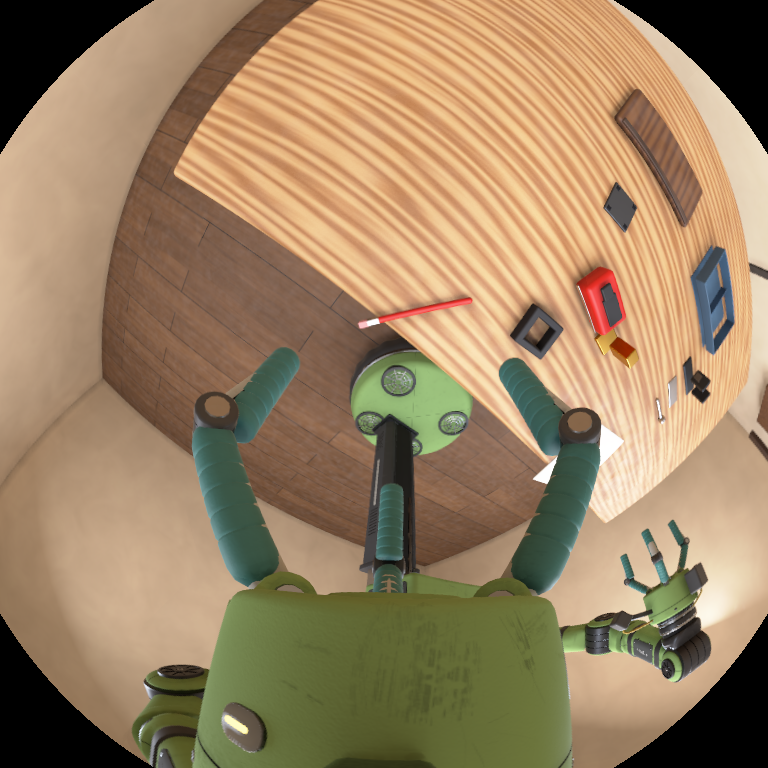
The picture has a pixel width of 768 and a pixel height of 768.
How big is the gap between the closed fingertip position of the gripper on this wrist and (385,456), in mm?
872

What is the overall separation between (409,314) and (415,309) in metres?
0.011

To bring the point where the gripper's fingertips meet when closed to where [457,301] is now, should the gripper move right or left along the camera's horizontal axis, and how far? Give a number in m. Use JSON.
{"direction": "right", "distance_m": 0.092}

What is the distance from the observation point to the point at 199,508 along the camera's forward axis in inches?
62.46

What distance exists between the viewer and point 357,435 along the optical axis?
5.046ft

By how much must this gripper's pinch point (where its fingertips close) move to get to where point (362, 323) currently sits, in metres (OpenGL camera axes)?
(-0.036, 0.099, -0.234)

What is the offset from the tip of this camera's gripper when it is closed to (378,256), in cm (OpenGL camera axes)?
(-1.3, 18.1, -19.4)

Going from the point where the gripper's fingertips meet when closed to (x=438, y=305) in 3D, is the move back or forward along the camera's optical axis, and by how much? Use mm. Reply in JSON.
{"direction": "forward", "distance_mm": 216}

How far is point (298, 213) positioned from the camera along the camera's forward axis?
29.3cm

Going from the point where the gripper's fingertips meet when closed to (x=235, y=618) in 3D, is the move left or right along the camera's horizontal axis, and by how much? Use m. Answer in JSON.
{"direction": "left", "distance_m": 0.033}

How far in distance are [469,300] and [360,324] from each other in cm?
15.2

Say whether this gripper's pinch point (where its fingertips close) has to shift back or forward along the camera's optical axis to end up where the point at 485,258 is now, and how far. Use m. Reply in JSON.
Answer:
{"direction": "forward", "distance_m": 0.184}

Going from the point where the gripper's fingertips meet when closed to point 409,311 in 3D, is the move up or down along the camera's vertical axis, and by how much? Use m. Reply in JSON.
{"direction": "up", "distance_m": 0.113}

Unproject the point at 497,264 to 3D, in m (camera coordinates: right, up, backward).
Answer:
(0.152, 0.160, -0.315)

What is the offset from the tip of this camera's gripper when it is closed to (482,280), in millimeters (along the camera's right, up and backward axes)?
(127, 155, -200)

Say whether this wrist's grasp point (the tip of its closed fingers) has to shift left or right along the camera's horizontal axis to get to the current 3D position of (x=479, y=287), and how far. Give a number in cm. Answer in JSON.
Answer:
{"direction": "right", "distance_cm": 12.3}

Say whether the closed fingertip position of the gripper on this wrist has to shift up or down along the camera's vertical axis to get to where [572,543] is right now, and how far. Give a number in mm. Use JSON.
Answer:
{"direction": "down", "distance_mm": 22}

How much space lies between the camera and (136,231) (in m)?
0.892

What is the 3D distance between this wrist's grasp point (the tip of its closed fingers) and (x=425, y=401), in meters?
0.981
